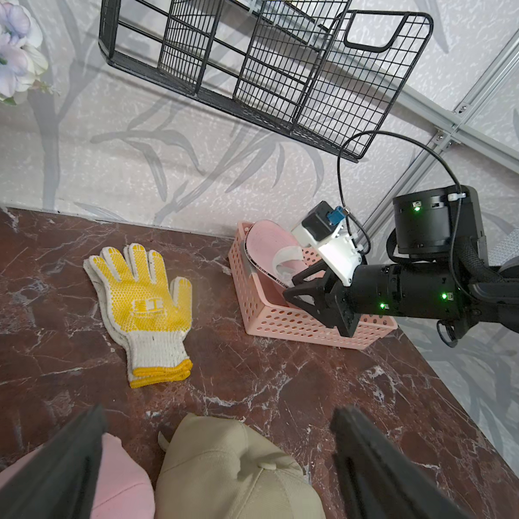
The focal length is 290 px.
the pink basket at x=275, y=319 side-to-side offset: Right: 0.094 metres.
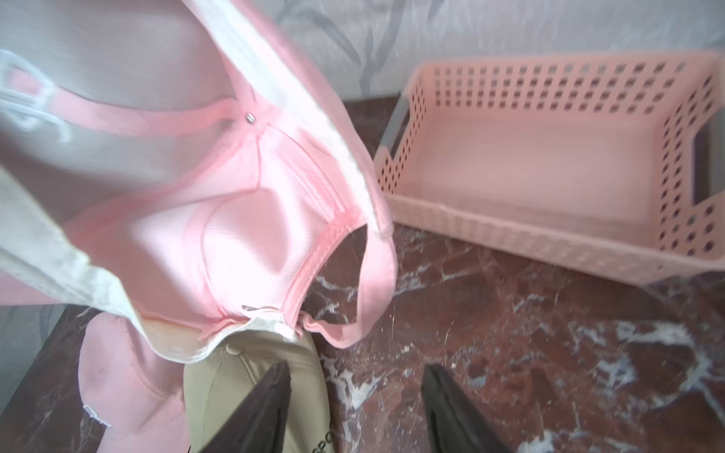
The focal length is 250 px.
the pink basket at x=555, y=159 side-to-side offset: Right: 0.250 metres.
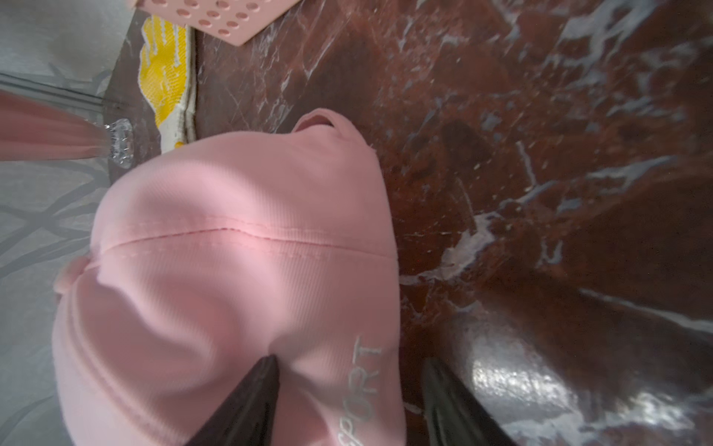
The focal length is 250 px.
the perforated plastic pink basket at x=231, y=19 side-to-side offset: Left: 0.096 metres.
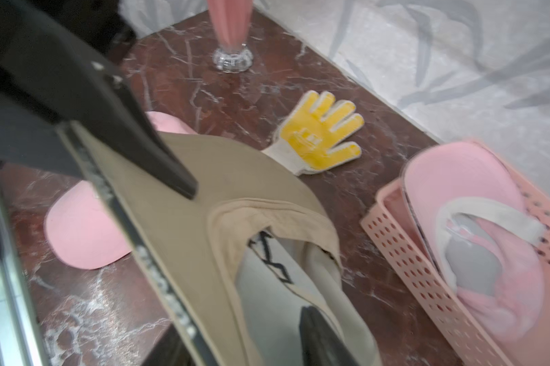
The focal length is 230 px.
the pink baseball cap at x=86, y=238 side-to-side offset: Left: 0.246 metres.
